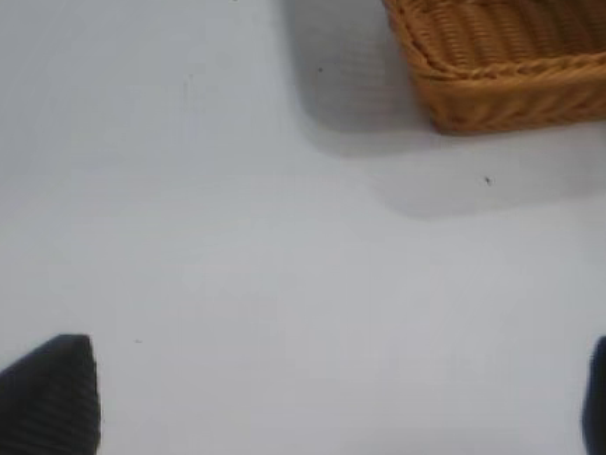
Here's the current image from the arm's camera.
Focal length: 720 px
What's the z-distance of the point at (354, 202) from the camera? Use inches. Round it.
16in
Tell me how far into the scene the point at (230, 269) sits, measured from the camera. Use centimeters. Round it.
39cm
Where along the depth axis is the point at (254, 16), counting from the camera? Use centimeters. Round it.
51cm
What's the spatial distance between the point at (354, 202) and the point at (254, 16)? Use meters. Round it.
0.18m
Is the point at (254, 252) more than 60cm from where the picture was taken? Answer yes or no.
no
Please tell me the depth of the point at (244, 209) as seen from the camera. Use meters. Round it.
0.41m
